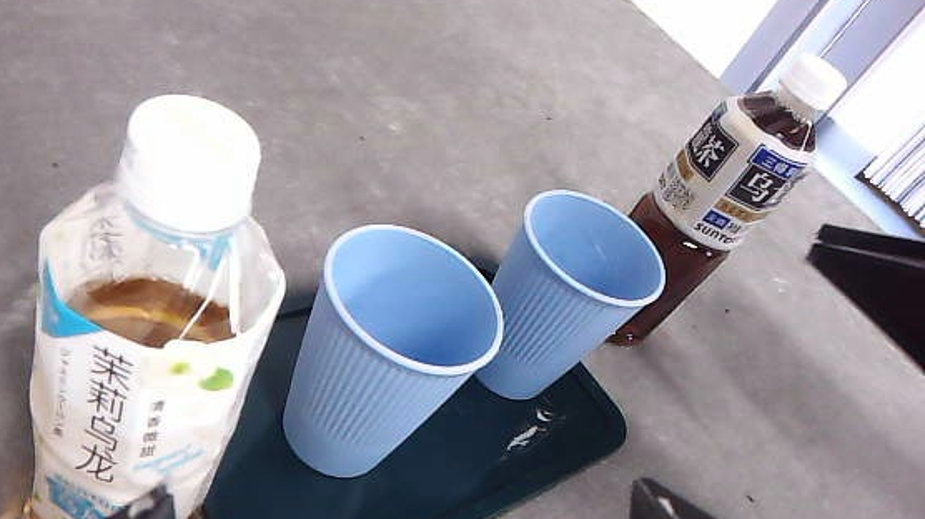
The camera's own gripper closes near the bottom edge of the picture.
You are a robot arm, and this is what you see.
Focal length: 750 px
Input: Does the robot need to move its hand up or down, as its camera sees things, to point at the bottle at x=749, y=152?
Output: up
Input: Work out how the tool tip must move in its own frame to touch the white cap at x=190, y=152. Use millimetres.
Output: 50 to the left, then 47 up, then 72 forward
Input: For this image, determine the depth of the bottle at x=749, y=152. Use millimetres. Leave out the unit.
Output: 417
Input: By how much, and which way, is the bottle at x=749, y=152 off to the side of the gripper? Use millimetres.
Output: 188 to the right
